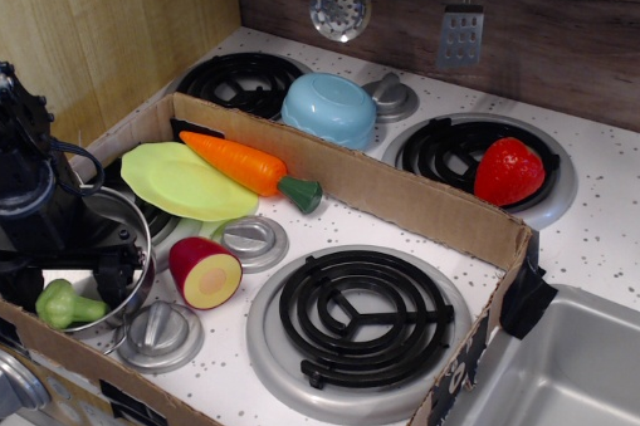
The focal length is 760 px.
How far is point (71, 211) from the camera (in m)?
0.428
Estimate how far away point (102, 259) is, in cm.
43.1
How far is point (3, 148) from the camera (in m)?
0.354
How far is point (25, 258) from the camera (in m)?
0.440
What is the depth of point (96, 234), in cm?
42.4
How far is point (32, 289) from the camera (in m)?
0.471
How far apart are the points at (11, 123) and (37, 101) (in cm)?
2.0
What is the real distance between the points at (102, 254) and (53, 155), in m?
0.061
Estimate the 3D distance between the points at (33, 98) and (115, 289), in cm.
12.0
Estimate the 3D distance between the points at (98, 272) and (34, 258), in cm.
3.5
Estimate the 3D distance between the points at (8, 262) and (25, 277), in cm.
2.5
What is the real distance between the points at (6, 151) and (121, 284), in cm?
11.1
